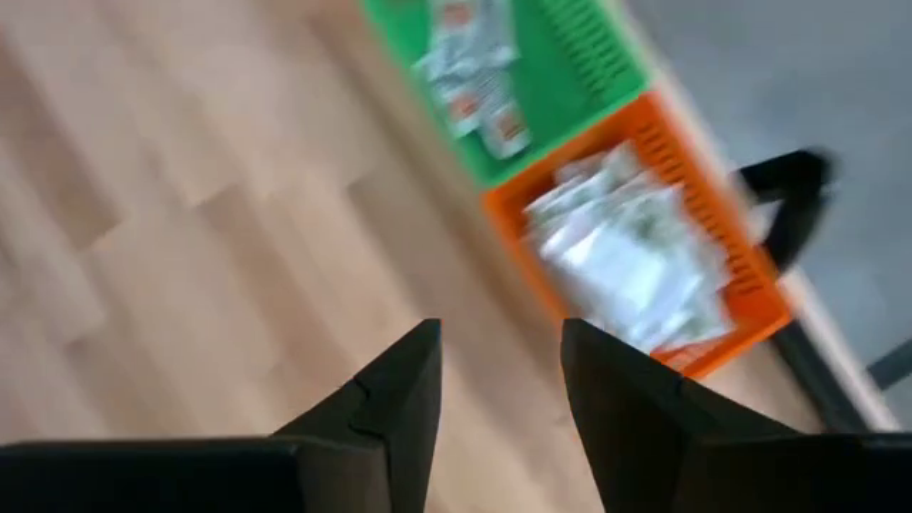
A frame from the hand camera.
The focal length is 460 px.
Q: Hit the orange basket @ <637, 123> from its left side, as seen in the image: would it move toward the picture's middle?
A) yes
B) no
A: B
Q: Which way, left or right, should the robot turn its wrist to bring the orange basket @ <637, 123> to the middle of the picture?
A) left
B) right
A: B
